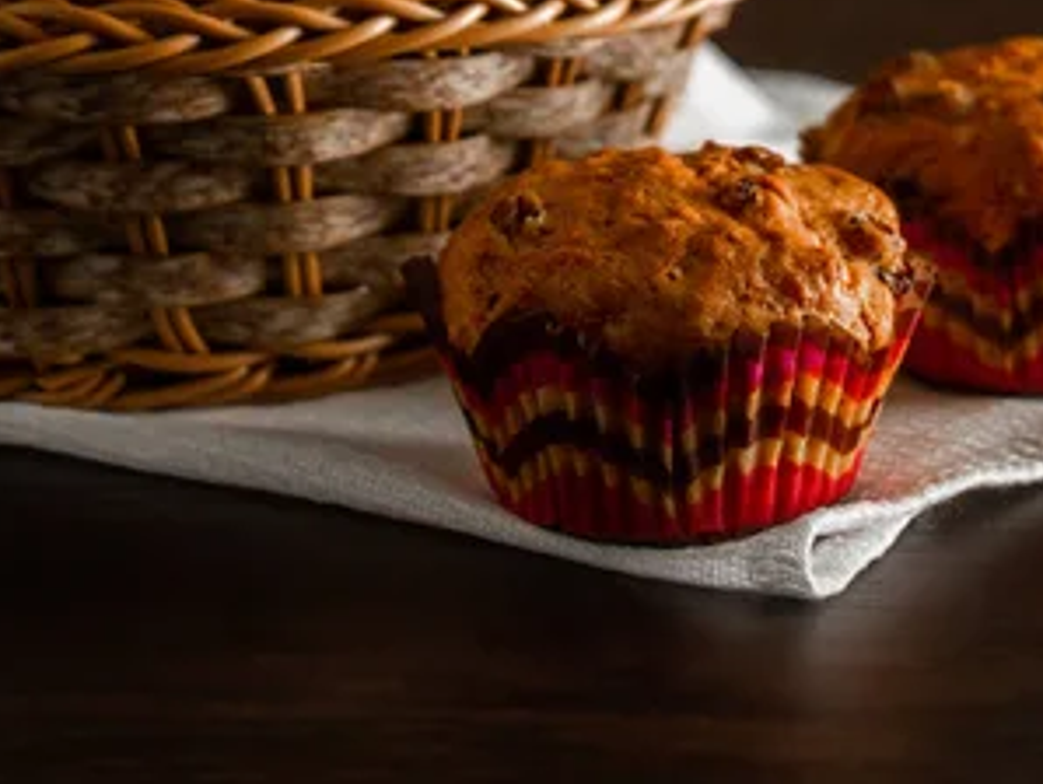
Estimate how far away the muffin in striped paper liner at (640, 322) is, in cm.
71.6
